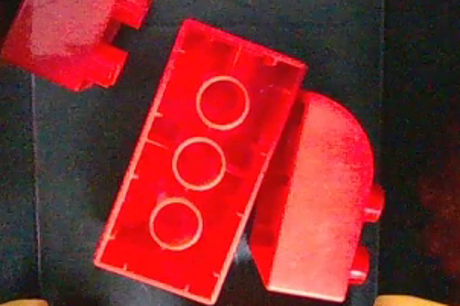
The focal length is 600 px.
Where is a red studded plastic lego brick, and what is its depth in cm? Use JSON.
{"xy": [224, 98], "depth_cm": 14.3}
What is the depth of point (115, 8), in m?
0.134
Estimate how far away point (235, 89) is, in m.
0.142
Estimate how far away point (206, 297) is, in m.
0.145
